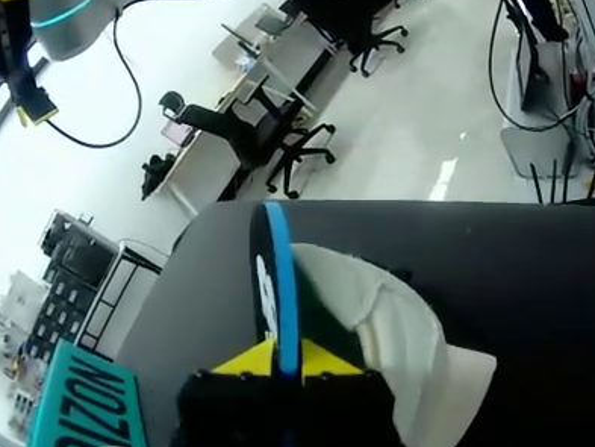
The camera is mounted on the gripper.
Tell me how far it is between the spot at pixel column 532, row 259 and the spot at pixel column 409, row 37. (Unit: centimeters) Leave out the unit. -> 290.8
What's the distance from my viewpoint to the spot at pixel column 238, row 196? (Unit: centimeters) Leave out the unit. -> 327.4
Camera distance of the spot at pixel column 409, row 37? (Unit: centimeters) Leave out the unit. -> 236.3
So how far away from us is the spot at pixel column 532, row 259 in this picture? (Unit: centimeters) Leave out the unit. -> 14.7
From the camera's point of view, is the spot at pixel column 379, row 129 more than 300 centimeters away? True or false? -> false
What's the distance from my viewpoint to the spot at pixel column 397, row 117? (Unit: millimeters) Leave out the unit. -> 1806
